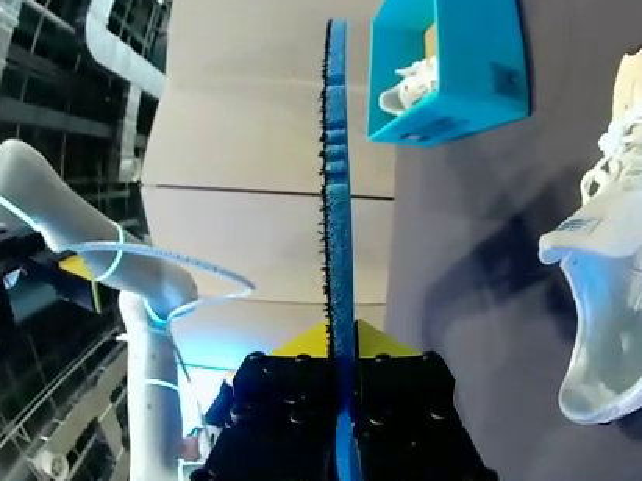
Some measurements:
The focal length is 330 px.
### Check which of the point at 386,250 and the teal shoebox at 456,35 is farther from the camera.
the point at 386,250

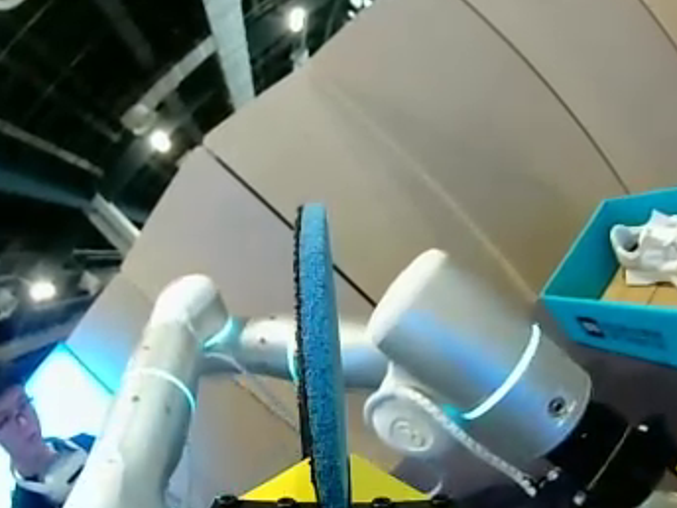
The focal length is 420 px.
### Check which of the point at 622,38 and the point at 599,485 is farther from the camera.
the point at 622,38

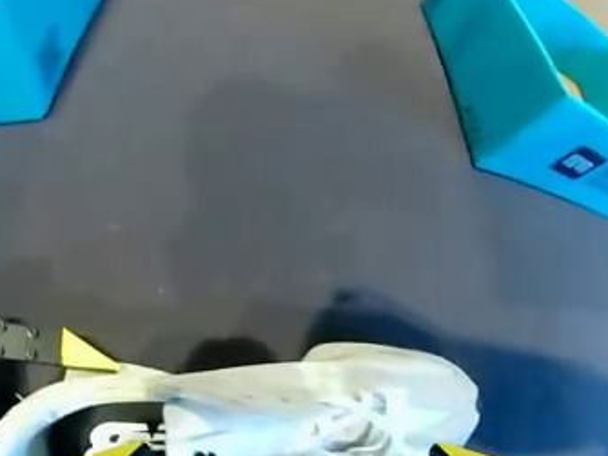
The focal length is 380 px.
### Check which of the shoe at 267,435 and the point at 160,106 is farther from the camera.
the point at 160,106

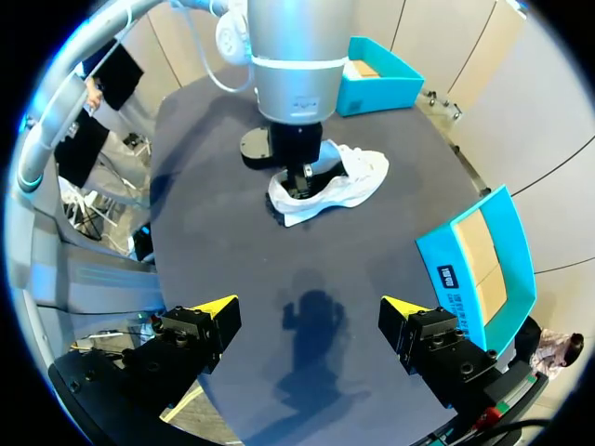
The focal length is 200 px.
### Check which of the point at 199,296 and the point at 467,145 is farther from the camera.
the point at 467,145

